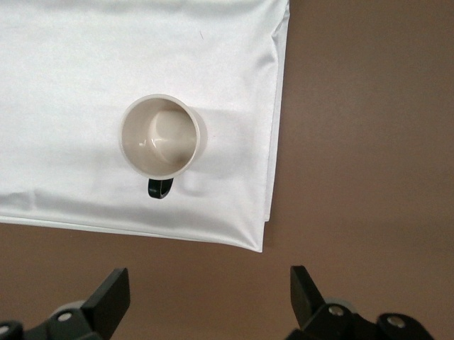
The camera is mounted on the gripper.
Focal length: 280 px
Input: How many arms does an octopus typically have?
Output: Eight arms.
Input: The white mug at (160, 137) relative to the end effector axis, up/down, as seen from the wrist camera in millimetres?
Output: up by 81 mm
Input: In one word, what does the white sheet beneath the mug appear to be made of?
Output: Fabric
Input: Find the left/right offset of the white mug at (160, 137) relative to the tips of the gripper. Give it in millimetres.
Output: left by 84 mm
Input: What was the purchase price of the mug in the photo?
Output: The purchase price of the mug cannot be determined from the photo.
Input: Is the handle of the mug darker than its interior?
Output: Yes, it is darker.
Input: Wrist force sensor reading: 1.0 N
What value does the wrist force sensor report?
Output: The wrist force sensor reports 1.0 N.
